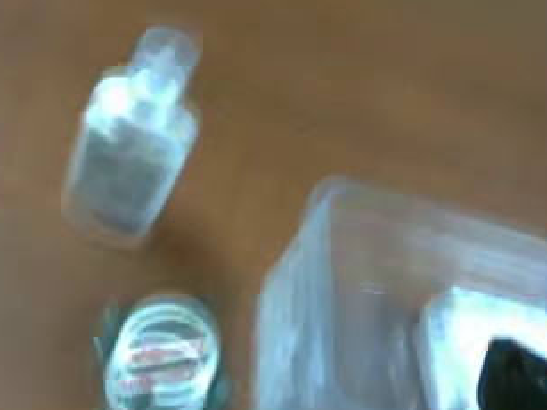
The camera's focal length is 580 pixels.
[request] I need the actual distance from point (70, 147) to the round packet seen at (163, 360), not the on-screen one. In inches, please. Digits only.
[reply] 6.6
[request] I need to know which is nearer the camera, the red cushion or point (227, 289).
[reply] Red cushion not found
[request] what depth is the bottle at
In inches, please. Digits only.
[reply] 12.0
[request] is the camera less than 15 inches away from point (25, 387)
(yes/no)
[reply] Yes
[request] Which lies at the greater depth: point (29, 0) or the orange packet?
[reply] Orange packet not visible
